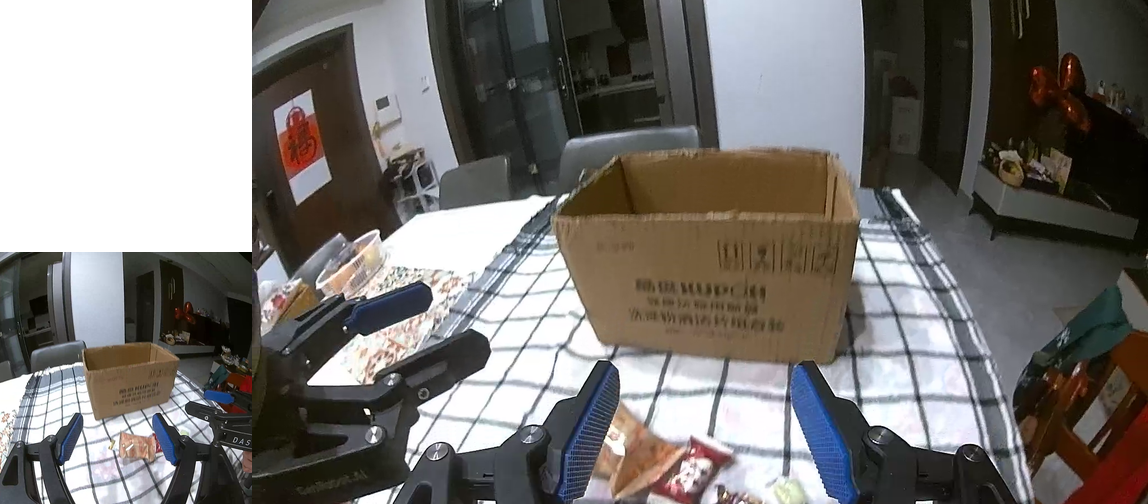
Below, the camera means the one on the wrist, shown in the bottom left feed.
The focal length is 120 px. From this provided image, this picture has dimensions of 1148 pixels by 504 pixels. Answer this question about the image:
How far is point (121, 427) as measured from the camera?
287 mm

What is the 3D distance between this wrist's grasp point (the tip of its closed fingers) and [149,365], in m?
0.158

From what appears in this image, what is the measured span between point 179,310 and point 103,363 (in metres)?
2.614

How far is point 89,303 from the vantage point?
3.536 ft

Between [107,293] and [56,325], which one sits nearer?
[107,293]

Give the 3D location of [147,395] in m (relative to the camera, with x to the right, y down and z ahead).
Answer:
(0.058, 0.046, 0.310)

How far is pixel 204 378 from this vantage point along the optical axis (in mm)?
1928

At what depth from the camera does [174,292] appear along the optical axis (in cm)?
196.8

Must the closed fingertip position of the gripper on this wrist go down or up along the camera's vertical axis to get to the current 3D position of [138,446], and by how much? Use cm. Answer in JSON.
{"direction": "down", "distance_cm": 9.3}

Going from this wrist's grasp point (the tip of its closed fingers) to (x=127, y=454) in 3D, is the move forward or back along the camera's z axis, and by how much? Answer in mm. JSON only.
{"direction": "forward", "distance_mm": 65}

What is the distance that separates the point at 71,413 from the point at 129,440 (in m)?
0.200

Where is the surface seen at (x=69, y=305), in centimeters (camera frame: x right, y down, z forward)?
(-59.2, -80.0, 100.7)

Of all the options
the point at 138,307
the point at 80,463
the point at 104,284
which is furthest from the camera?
the point at 138,307

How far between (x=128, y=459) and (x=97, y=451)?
0.238 feet

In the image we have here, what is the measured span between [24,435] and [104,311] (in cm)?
133.5

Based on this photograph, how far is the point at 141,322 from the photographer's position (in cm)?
311.8

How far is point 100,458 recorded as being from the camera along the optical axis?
21.2cm

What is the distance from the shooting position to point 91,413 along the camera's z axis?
0.322m

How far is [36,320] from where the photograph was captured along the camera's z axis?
2.451m

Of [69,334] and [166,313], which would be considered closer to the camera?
[69,334]

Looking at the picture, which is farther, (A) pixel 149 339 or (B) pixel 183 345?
(A) pixel 149 339

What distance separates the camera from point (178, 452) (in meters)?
0.064

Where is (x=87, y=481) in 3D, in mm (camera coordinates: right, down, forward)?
(-73, 205, 161)

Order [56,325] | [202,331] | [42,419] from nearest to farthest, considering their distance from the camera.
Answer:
[42,419], [56,325], [202,331]

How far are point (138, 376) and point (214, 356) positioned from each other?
403.4cm

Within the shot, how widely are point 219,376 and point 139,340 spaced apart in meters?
3.189

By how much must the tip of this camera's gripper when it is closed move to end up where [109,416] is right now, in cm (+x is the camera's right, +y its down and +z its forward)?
(-3.5, 6.4, 18.1)
